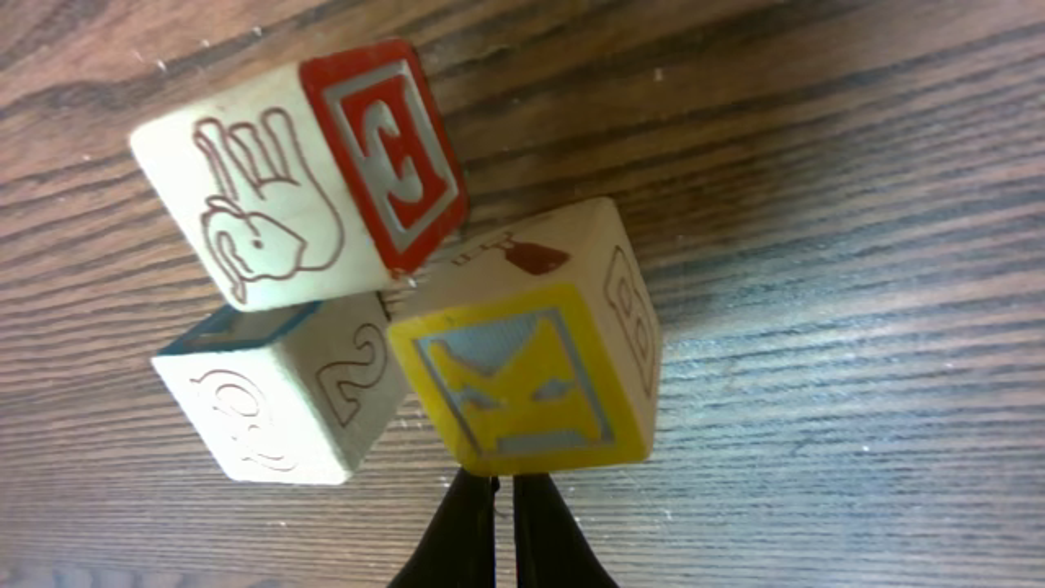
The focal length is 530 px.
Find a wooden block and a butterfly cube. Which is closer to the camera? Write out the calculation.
Wooden block: at (302, 172), depth ≈ 6.5 cm
Butterfly cube: at (281, 376), depth ≈ 8.7 cm
Comparison: 6.5 < 8.7
Answer: wooden block
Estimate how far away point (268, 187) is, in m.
0.07
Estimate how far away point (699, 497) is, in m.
0.11
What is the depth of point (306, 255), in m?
0.07
